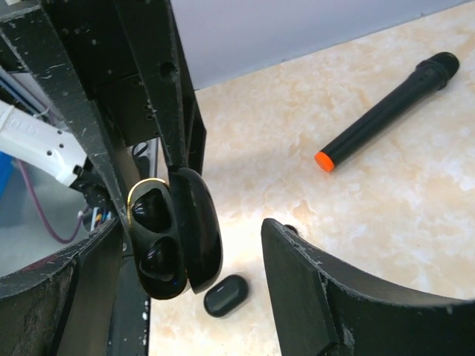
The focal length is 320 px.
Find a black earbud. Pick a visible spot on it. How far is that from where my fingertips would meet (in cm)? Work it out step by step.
Where the fingertips would meet: pixel (192, 225), depth ~ 14.9 cm
Black earbud: pixel (173, 221), depth ~ 13.4 cm
Forward = object depth - fingertip depth = 13.4 - 14.9 = -1.5 cm
Right of the fingertips ~ -0.7 cm
Down from the fingertips ~ -0.4 cm
Total distance = sqrt(forward**2 + right**2 + down**2) = sqrt((-1.5)**2 + (-0.7)**2 + (-0.4)**2) = 1.7 cm
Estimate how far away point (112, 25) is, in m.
0.147
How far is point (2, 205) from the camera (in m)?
0.726
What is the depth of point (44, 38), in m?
0.131
